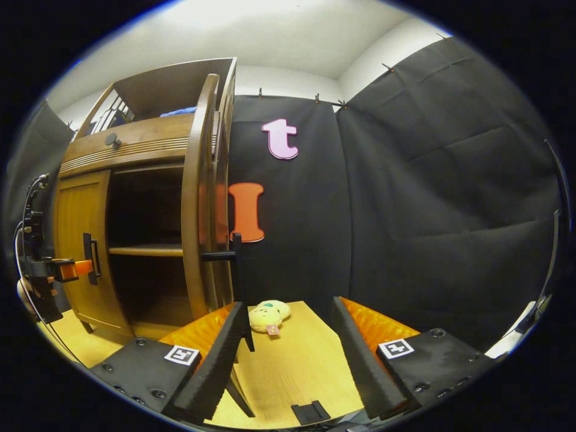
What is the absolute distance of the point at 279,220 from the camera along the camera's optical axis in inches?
38.94

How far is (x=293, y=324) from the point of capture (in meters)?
0.667

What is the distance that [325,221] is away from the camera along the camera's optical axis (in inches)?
40.00

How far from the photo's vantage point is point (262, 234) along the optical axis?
3.190 feet

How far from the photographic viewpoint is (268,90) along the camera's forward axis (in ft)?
3.555

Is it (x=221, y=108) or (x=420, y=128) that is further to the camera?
(x=420, y=128)

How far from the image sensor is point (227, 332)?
0.093 m

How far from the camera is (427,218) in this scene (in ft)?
2.038

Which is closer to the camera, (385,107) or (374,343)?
(374,343)

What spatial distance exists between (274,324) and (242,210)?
633mm

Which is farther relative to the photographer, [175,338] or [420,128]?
[420,128]

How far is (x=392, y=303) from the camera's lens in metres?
0.701

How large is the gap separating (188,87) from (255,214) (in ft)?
2.634

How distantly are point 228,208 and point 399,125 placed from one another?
0.994m

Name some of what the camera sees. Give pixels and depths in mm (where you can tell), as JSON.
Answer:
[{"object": "small yellow plush toy", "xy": [269, 315], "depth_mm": 639}, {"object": "table", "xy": [305, 366]}]

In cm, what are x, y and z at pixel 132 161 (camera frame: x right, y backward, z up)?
(-37.5, -33.7, 15.4)

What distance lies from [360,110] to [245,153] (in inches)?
30.41

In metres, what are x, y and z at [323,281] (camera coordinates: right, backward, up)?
(0.199, -0.987, -0.409)
